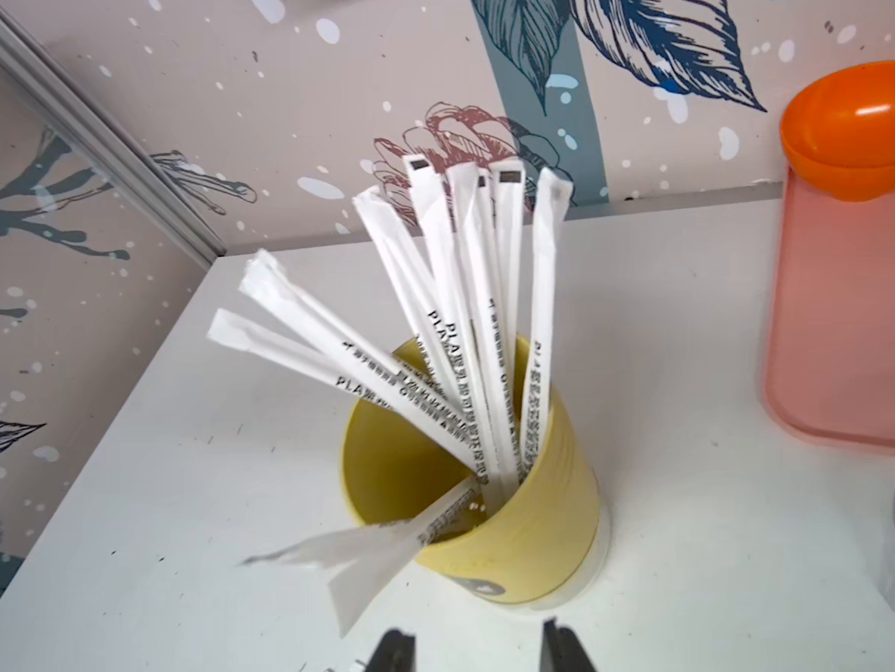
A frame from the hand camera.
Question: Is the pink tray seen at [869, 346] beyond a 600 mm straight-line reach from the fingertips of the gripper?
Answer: Nope.

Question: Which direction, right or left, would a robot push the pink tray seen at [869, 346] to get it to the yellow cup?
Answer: Left.

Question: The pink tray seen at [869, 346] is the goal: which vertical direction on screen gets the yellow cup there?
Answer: Up.

